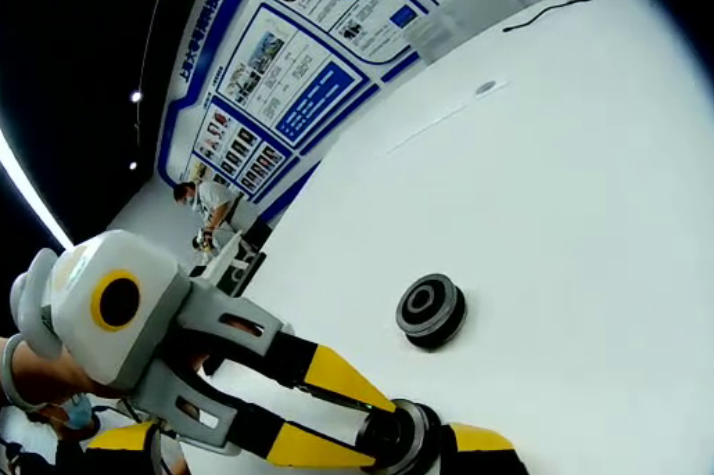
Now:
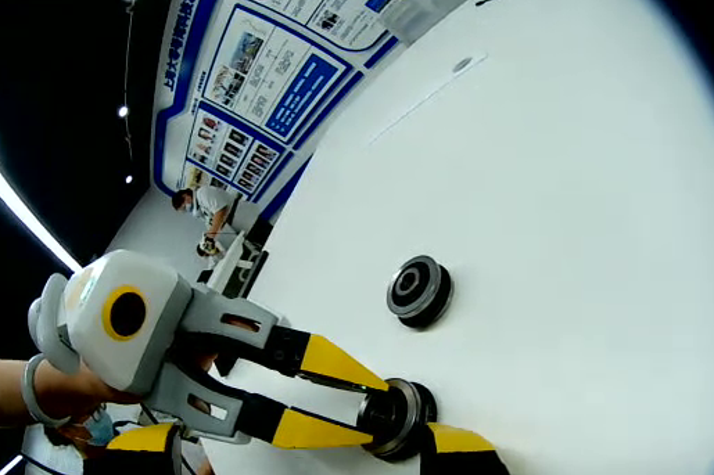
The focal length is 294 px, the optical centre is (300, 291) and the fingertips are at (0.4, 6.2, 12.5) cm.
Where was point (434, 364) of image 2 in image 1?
[443, 386]
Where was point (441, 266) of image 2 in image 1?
[457, 287]
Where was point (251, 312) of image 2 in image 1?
[254, 314]
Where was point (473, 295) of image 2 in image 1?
[486, 318]
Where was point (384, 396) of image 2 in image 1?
[389, 417]
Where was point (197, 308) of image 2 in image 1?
[195, 303]
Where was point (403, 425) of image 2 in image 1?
[409, 449]
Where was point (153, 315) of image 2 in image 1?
[147, 306]
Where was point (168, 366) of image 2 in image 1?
[157, 363]
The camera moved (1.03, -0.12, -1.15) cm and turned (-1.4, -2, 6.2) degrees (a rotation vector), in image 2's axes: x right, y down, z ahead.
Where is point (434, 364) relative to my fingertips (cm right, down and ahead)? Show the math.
Match in image 1: (443, 386)
Lens distortion: too large to triangulate
Depth by eye ≈ 14.5 cm
Right of the camera ≈ 7.3 cm
Down from the camera ≈ 4.0 cm
Offset = (right, down, depth) − fingertips = (7.3, 4.0, 14.5) − (0.4, 6.2, 12.5) = (6.9, -2.2, 2.0) cm
If I closed now, would that point be between the fingertips? no
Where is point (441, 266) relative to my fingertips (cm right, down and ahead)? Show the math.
Match in image 1: (457, 287)
Lens distortion: too large to triangulate
Depth by eye ≈ 16.1 cm
Right of the camera ≈ 8.4 cm
Down from the camera ≈ -1.5 cm
Offset = (right, down, depth) − fingertips = (8.4, -1.5, 16.1) − (0.4, 6.2, 12.5) = (8.0, -7.7, 3.6) cm
If I closed now, would that point be between the fingertips? no
